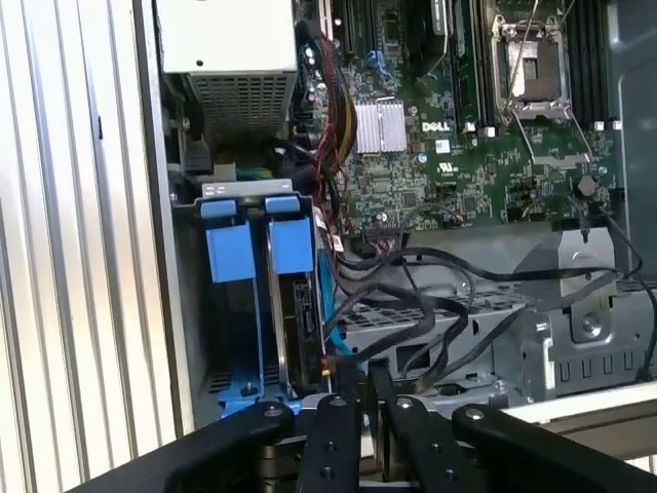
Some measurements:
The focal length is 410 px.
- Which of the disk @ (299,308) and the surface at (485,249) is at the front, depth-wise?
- Looking at the disk @ (299,308) and the surface at (485,249), what sits nearer the lens is the disk @ (299,308).
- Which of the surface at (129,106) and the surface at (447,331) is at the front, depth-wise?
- Looking at the surface at (129,106) and the surface at (447,331), what sits nearer the lens is the surface at (447,331).
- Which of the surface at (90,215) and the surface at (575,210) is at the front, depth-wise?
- Looking at the surface at (90,215) and the surface at (575,210), what sits nearer the lens is the surface at (90,215).
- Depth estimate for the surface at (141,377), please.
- The surface at (141,377) is at a depth of 33.8 centimeters.
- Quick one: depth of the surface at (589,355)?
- The depth at the surface at (589,355) is 30.5 centimeters.
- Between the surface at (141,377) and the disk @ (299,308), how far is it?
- A string stretched from the disk @ (299,308) to the surface at (141,377) would measure 20.4 centimeters.
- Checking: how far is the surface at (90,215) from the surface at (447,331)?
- In the real scene, the surface at (90,215) and the surface at (447,331) are separated by 29.4 centimeters, point to point.
